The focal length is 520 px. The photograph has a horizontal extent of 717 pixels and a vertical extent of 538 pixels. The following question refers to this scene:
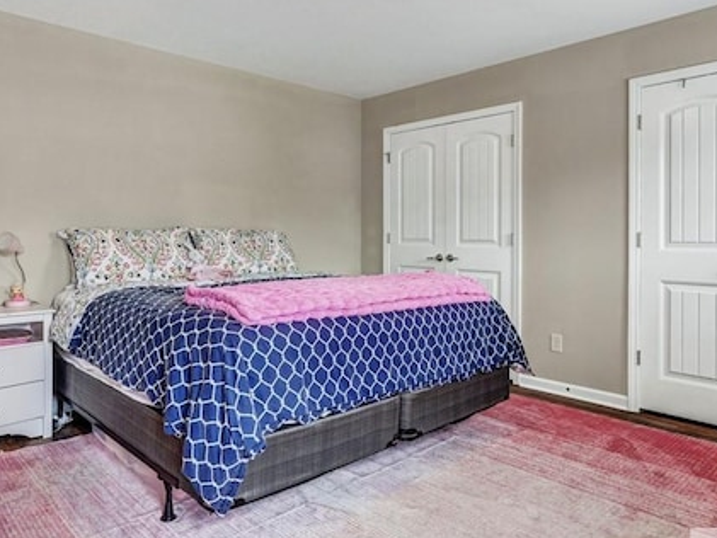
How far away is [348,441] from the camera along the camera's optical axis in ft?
7.22

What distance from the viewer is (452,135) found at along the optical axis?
4414mm

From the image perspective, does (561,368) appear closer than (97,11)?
No

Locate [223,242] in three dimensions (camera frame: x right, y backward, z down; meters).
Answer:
(-0.99, -3.75, -0.20)

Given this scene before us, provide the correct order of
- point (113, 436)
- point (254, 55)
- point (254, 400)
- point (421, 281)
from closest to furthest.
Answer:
point (254, 400) → point (113, 436) → point (421, 281) → point (254, 55)

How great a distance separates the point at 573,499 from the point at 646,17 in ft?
9.25

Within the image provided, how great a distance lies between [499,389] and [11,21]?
3.61 m

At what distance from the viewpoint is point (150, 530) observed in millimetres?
1913

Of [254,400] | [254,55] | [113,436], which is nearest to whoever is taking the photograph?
[254,400]

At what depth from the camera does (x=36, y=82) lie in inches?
120

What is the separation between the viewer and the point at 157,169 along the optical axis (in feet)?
12.0

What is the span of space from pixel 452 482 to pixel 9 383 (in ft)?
7.50

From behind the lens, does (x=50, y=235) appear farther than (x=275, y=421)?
Yes

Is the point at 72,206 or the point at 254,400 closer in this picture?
the point at 254,400

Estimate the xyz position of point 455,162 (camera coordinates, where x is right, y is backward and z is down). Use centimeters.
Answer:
(80, -440, -90)

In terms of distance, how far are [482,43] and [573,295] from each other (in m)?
1.87

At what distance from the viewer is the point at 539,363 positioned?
401 centimetres

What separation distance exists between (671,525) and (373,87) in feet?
12.6

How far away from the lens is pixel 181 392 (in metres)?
1.81

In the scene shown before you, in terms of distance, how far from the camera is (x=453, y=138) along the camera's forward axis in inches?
173

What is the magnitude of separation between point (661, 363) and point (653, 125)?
4.90 feet

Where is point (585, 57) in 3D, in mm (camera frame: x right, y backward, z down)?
(1544, -3634, -1465)

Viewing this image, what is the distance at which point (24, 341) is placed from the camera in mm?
2719
